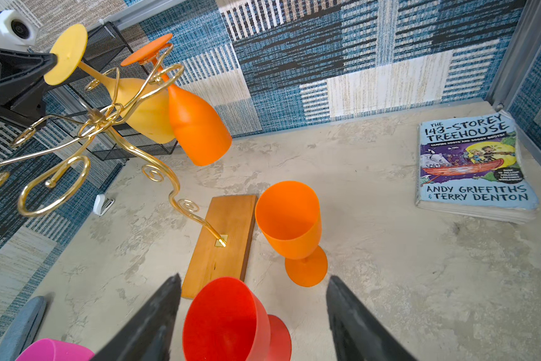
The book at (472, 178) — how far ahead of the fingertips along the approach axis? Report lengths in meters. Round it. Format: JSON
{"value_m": 0.24}
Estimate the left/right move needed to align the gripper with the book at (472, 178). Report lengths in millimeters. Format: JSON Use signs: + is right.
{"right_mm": 356}
